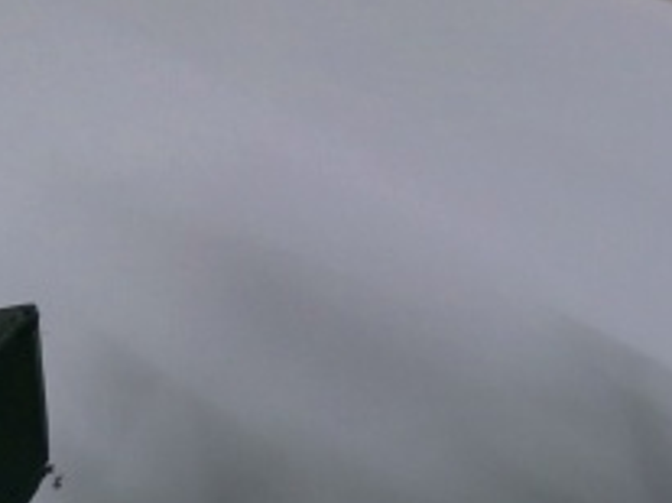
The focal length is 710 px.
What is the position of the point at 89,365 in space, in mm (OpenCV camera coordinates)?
(-47, 22, 131)

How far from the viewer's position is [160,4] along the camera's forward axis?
18.5cm

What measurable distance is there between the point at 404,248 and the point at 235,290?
3.6cm

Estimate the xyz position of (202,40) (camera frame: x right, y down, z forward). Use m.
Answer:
(-0.034, -0.053, 0.178)

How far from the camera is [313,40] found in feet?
0.58

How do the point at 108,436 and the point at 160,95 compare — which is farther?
the point at 160,95

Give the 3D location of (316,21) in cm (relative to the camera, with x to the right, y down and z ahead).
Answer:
(-0.5, -5.9, 18.2)

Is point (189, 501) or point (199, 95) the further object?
point (199, 95)

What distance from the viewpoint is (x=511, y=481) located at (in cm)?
12.0

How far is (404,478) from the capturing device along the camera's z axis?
120 millimetres

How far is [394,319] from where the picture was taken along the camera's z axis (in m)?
0.14

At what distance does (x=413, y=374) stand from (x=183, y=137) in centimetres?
7.5

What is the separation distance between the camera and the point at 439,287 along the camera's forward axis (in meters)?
0.14

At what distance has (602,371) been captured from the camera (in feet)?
0.43

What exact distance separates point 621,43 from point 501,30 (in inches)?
1.17

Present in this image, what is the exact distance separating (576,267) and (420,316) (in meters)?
0.03

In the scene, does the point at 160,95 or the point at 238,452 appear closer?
the point at 238,452

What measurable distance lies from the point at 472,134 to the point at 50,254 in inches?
3.77

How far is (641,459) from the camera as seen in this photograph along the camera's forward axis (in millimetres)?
122

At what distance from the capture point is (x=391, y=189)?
0.15 metres

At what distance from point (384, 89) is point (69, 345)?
9.3 centimetres
